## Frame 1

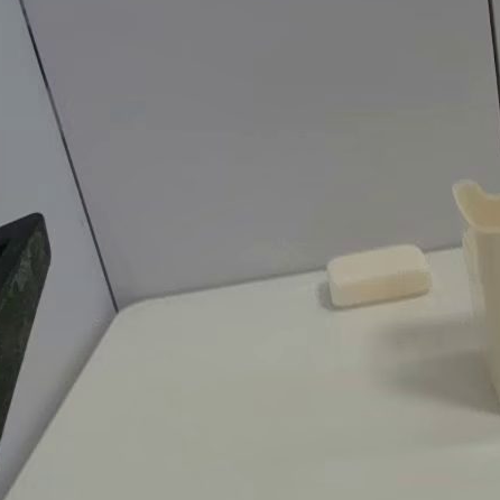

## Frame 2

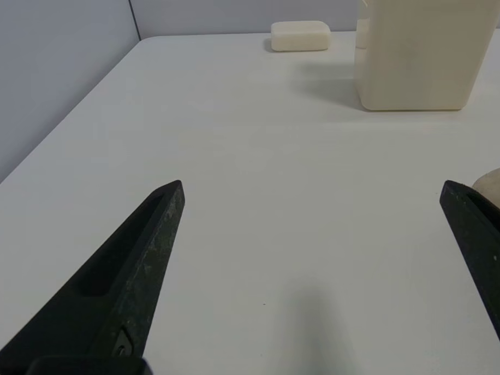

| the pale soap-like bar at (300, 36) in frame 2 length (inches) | 3 |
